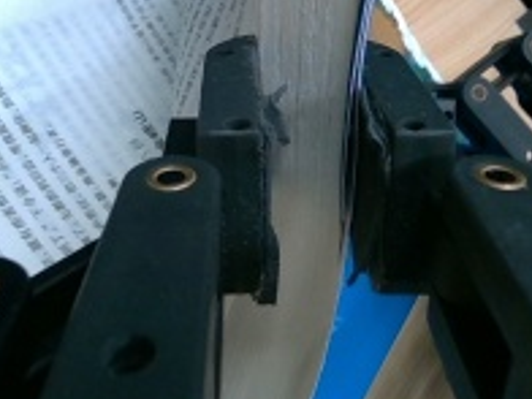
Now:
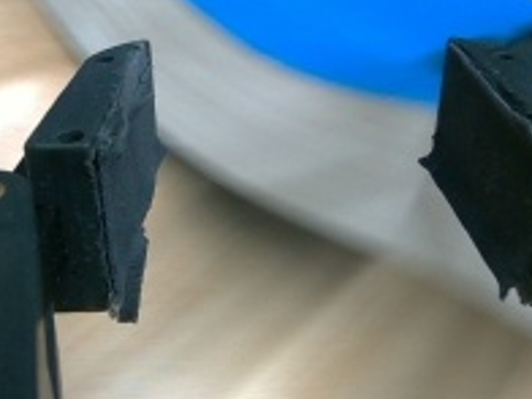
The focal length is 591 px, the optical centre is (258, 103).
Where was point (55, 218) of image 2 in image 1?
on the gripper
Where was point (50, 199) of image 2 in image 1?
on the gripper
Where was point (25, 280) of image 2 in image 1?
on the gripper
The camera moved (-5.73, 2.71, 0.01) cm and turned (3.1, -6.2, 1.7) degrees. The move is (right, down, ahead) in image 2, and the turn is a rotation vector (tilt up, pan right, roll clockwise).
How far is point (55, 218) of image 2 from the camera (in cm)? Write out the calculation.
In image 1: it moves with the camera, so can't triangulate
Depth by eye ≈ 7.5 cm
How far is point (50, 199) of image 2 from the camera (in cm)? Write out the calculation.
In image 1: it moves with the camera, so can't triangulate
Depth by eye ≈ 7.5 cm
